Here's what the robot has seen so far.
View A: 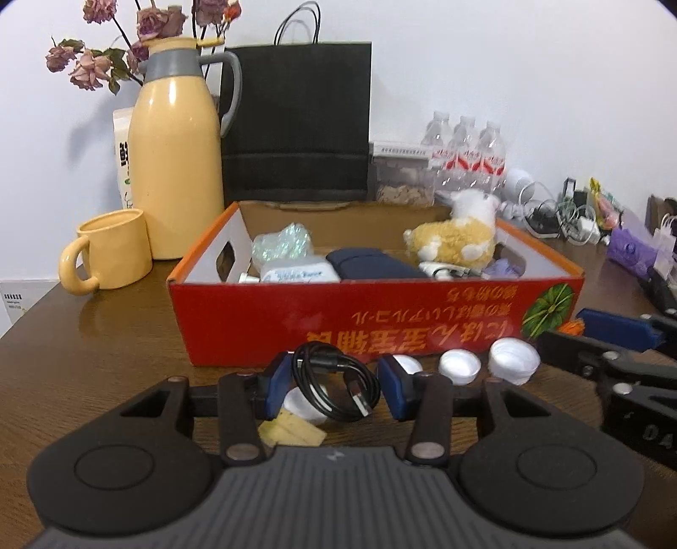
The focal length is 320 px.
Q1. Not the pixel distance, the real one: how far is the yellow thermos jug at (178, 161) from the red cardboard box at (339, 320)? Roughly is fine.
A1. Approximately 31 centimeters

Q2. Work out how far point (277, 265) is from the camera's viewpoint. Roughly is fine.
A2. Approximately 27 centimeters

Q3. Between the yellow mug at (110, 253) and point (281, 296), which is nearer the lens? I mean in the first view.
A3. Point (281, 296)

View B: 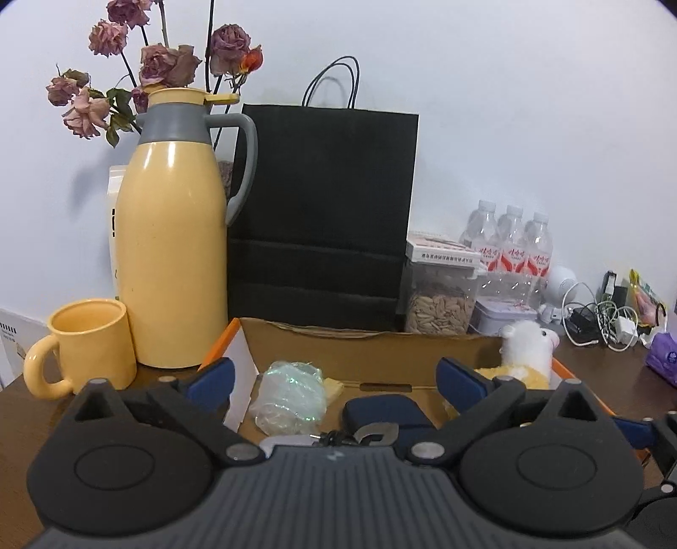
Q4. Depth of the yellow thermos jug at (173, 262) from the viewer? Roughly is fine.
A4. Approximately 29 centimeters

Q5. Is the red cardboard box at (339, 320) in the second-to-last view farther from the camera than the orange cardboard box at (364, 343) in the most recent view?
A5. No

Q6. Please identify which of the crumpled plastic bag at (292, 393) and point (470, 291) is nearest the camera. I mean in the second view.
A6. The crumpled plastic bag at (292, 393)

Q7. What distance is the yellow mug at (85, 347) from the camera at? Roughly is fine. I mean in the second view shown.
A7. Approximately 22 centimeters

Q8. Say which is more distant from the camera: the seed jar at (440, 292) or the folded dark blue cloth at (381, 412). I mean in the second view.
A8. The seed jar

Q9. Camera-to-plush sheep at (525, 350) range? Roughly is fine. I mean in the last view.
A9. Approximately 26 centimeters

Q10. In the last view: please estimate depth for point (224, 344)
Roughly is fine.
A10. Approximately 26 centimeters

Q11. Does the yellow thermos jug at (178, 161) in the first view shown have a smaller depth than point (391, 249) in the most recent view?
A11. Yes

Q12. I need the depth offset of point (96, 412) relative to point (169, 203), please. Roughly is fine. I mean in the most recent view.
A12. Approximately -21 centimeters

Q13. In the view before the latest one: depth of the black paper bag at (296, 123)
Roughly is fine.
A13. Approximately 47 centimeters

